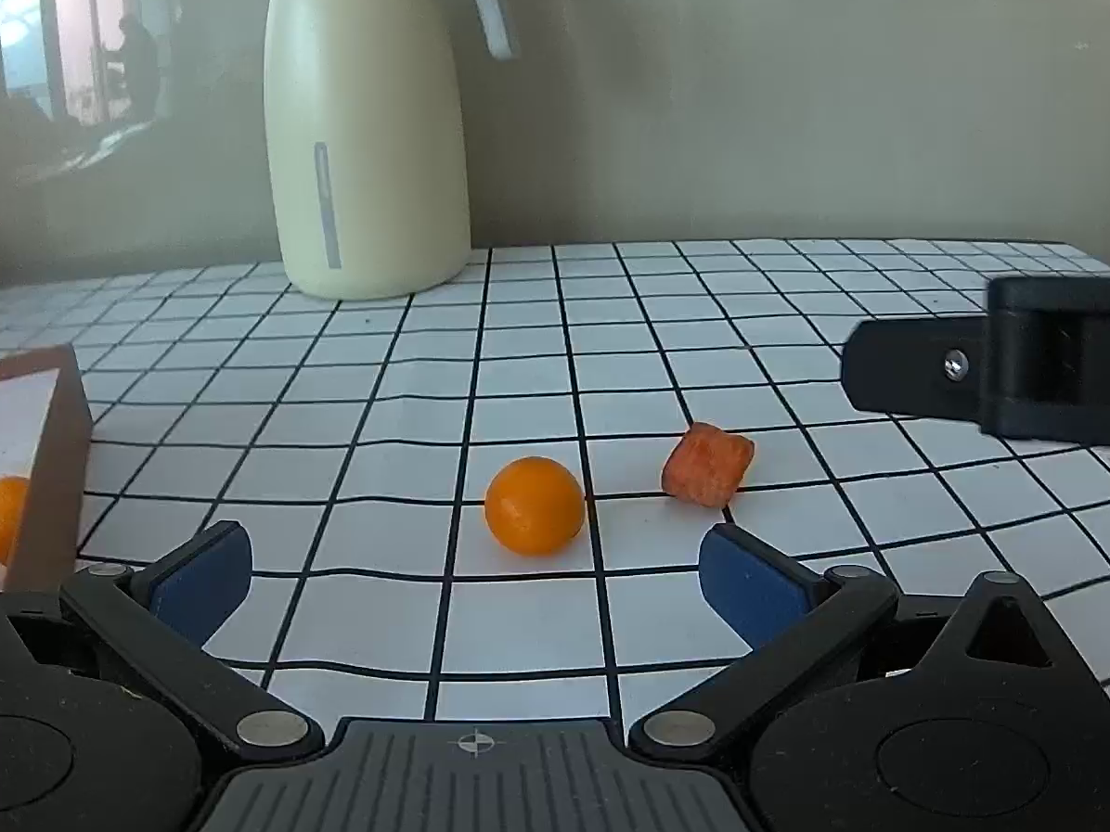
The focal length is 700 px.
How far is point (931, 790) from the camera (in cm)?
4.4
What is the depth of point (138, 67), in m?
0.518
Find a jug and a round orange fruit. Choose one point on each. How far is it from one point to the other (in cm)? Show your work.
Jug: at (366, 154), depth ≈ 40.3 cm
Round orange fruit: at (535, 501), depth ≈ 20.6 cm
Difference in the image plane ≈ 18.8 cm
Depth difference = 40.3 − 20.6 = 19.7 cm
Total distance = √(difference in the image plane² + depth difference²) = √(18.8² + 19.7²) = 27.2 cm
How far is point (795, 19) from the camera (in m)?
0.470
